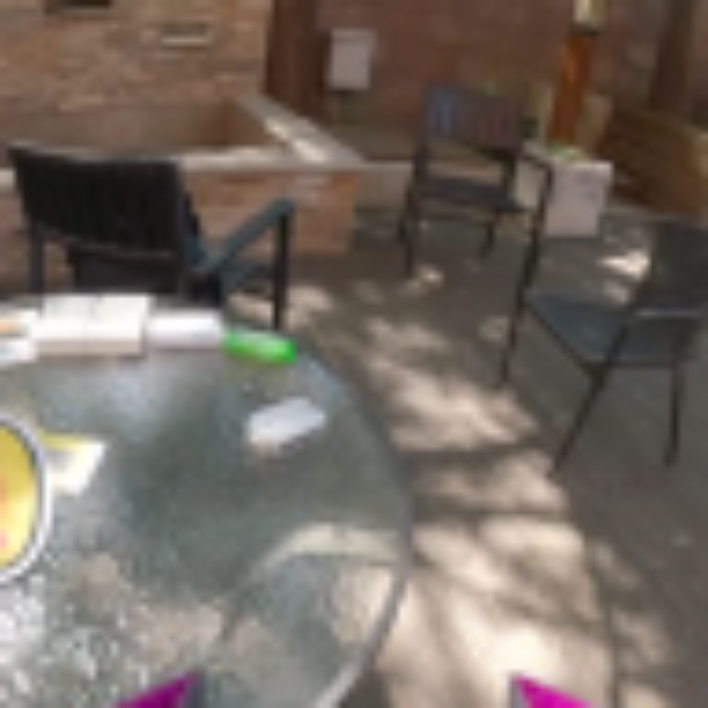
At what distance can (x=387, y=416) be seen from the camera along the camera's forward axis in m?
2.020

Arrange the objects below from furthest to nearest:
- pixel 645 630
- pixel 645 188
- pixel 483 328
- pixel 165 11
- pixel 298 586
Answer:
pixel 645 188
pixel 165 11
pixel 483 328
pixel 645 630
pixel 298 586

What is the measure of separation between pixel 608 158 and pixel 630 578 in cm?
496.6

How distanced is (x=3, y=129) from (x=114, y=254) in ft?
10.473

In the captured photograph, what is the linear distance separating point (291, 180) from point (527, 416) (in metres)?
1.454

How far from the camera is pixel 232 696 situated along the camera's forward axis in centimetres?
43.5

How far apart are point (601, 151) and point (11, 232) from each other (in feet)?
16.797

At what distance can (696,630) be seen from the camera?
1397mm

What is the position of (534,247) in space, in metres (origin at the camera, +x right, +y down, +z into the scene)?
(0.786, -0.486, 2.741)

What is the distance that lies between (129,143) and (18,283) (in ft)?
5.628

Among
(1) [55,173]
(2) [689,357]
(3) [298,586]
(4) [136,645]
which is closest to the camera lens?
(4) [136,645]

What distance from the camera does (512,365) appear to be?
7.897 feet

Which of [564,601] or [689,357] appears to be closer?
[564,601]

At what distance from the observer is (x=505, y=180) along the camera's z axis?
3.398 m

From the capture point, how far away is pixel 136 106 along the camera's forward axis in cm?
388.3

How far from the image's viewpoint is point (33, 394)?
2.367ft

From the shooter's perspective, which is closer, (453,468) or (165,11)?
(453,468)

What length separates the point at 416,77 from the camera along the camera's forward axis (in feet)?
15.891

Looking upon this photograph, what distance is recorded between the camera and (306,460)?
0.689 meters

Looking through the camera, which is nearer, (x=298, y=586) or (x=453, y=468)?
(x=298, y=586)

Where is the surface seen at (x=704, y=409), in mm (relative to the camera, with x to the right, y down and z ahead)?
(1440, 184, 2376)

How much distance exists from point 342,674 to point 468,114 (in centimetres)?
288.1

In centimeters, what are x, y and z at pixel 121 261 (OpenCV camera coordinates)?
(-53.0, -22.4, 141.3)
